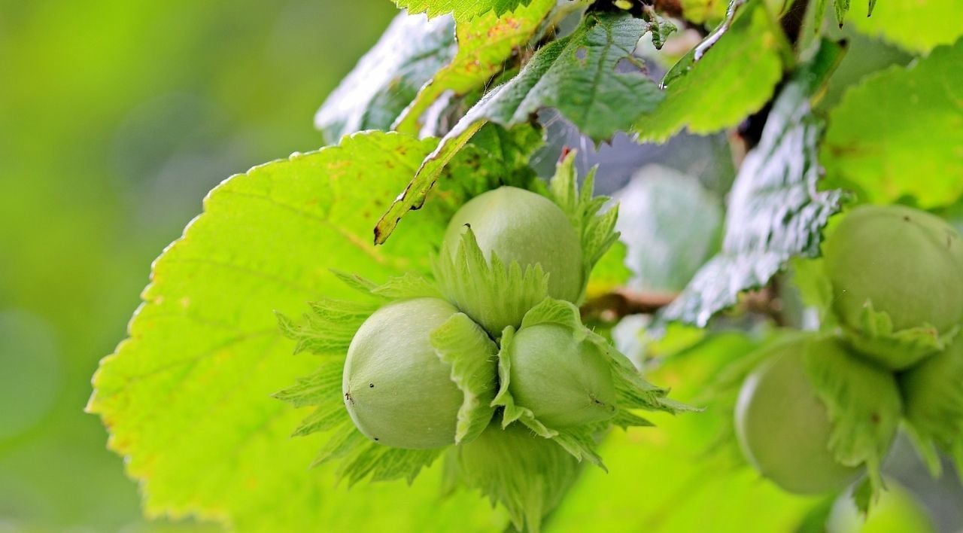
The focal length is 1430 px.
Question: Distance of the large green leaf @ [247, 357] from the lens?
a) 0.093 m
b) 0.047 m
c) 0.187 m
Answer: c) 0.187 m

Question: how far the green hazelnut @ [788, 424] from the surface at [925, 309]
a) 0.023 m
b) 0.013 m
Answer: a) 0.023 m

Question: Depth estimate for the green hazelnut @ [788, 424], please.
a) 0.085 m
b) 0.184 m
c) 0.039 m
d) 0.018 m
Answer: b) 0.184 m

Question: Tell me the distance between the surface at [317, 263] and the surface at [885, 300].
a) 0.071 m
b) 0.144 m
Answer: a) 0.071 m

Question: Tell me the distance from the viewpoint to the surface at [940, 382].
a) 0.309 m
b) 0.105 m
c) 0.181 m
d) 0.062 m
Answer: c) 0.181 m

